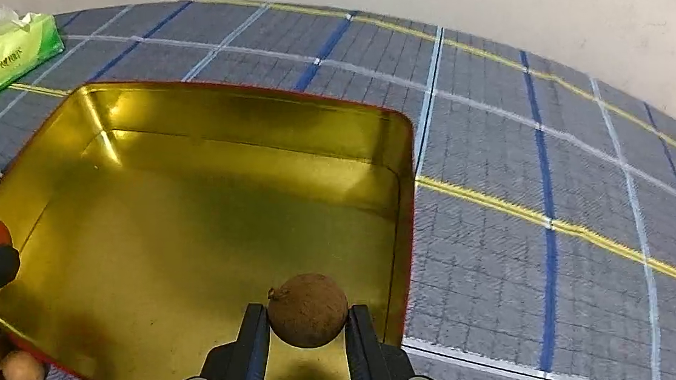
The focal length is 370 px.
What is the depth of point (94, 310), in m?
0.181
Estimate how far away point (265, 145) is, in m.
0.247
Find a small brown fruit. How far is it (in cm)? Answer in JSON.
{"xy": [23, 371], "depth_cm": 13.9}
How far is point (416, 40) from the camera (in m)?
0.353
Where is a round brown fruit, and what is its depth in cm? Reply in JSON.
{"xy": [309, 308], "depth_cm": 11.2}
